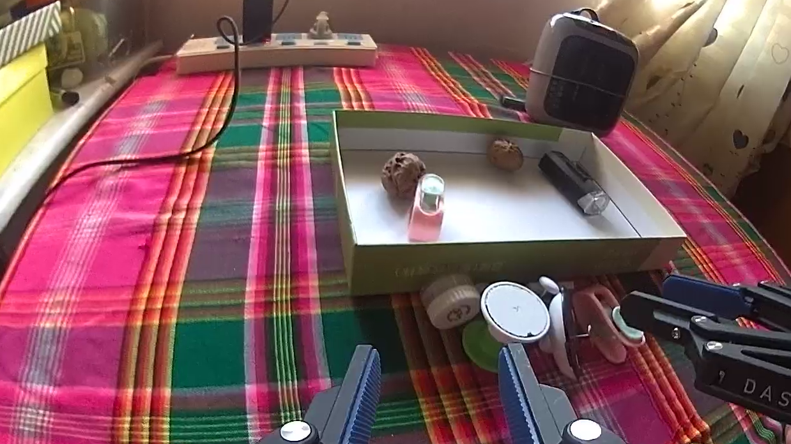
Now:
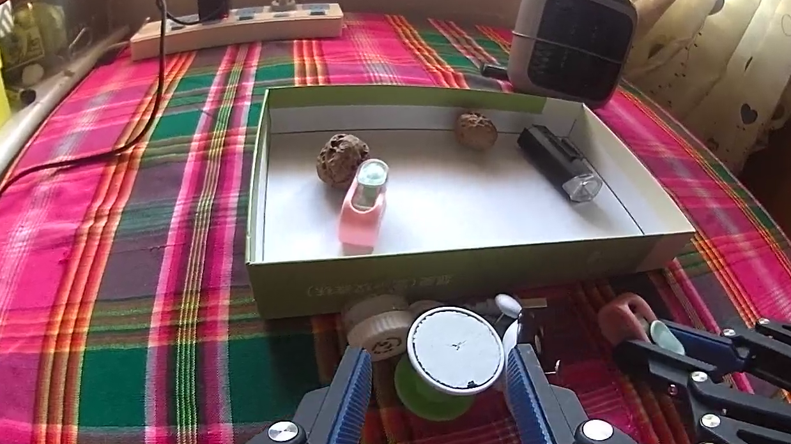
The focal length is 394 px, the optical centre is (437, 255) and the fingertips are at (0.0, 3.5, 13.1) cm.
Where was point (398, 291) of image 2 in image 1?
[465, 272]
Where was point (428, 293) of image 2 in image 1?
[485, 276]
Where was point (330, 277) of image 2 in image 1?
[414, 259]
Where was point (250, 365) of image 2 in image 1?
[343, 333]
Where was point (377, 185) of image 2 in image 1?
[437, 195]
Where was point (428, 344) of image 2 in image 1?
[496, 306]
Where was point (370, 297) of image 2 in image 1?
[445, 276]
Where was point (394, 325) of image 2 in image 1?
[467, 295]
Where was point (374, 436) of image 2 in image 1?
[449, 385]
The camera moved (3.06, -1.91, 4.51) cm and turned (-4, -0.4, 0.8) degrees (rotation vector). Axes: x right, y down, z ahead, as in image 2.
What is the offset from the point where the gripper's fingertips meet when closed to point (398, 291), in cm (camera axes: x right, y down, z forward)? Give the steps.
Match in image 1: (465, 272)
Lens distortion: small
With the camera's turn undone = (465, 272) rotated by (4, 0.4, -0.8) degrees = (468, 244)
Shift in x = 468 - 398 = 70 px
Pixels from centre = 468 - 437 = 31 px
Depth = (focal length * move right - pixels from centre * move ahead) / shift = (394 * 3.06 - 31 * 4.51) / 70 = (1205.64 - 139.81) / 70 = 1065.83 / 70 = 15.2 cm
Right of the camera = (x - centre x) * depth / focal length = (398 - 437) * 15.2 / 394 = -1.5 cm
Down from the camera = (y - centre y) * depth / focal length = (291 - 255) * 15.2 / 394 = 1.4 cm
From the fingertips = (right, down, depth) - fingertips = (-1.5, 1.4, 15.2) - (0.0, 3.5, 13.1) = (-1.5, -2.1, 2.1) cm
Between the fingers? no
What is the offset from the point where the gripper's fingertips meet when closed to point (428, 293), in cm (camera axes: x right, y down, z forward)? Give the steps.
Match in image 1: (485, 276)
Lens distortion: small
With the camera's turn undone = (485, 276) rotated by (4, 0.4, -0.8) degrees = (488, 248)
Shift in x = 488 - 428 = 60 px
Pixels from centre = 488 - 437 = 51 px
Depth = (focal length * move right - pixels from centre * move ahead) / shift = (394 * 3.06 - 51 * 4.51) / 60 = (1205.64 - 230.01) / 60 = 975.63 / 60 = 16.3 cm
Right of the camera = (x - centre x) * depth / focal length = (428 - 437) * 16.3 / 394 = -0.4 cm
Down from the camera = (y - centre y) * depth / focal length = (293 - 255) * 16.3 / 394 = 1.6 cm
From the fingertips = (right, down, depth) - fingertips = (-0.4, 1.6, 16.3) - (0.0, 3.5, 13.1) = (-0.4, -1.9, 3.2) cm
Between the fingers? no
